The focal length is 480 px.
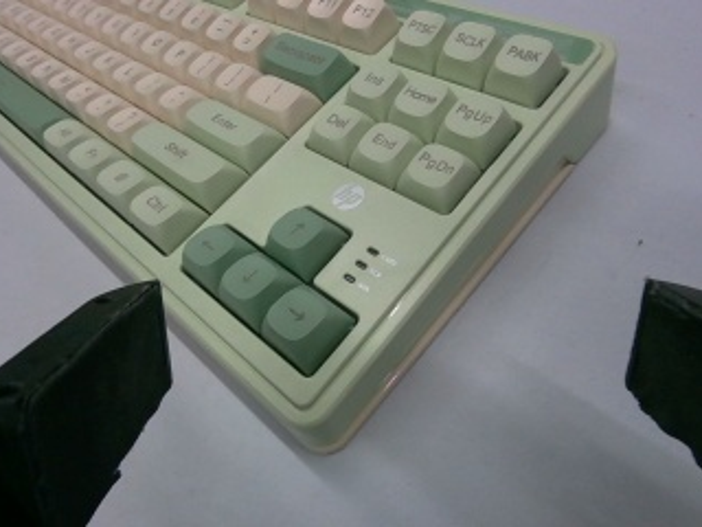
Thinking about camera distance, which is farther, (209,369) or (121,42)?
(121,42)

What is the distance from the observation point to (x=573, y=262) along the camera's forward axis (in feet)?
0.468

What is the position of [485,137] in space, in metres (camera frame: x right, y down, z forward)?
(0.038, -0.035, 0.133)

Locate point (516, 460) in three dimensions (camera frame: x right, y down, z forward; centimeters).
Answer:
(4.0, 4.8, 11.6)

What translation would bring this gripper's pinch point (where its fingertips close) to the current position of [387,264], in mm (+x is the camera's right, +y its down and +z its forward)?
(0, -6, 15)

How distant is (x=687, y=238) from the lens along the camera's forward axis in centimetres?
13.9

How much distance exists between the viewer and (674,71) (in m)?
0.179

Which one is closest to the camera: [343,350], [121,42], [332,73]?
[343,350]

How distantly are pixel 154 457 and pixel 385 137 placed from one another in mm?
114

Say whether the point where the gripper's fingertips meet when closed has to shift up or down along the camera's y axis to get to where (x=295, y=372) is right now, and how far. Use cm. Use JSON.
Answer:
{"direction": "down", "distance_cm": 2.0}

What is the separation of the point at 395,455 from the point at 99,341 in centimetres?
8.0

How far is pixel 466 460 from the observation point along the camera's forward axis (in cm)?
11.8

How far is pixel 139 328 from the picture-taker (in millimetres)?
81

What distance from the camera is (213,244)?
5.38 inches

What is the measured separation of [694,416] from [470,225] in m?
0.068

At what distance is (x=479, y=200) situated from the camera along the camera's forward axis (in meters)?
0.131

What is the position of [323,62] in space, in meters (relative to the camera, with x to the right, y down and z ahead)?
(-0.010, -0.070, 0.167)

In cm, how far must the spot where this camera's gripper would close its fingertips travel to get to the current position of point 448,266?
2.2

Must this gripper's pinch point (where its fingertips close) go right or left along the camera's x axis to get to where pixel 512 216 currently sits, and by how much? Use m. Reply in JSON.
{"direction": "right", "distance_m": 0.039}

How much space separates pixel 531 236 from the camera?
15.1 cm

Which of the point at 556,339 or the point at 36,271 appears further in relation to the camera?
the point at 36,271

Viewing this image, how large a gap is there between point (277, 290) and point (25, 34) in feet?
0.788

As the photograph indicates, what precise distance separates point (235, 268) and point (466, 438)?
75 mm

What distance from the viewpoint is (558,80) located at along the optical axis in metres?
0.145

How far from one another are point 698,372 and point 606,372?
0.054 metres

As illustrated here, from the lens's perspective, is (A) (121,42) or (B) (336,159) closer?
(B) (336,159)

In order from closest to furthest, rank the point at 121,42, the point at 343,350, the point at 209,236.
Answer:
1. the point at 343,350
2. the point at 209,236
3. the point at 121,42
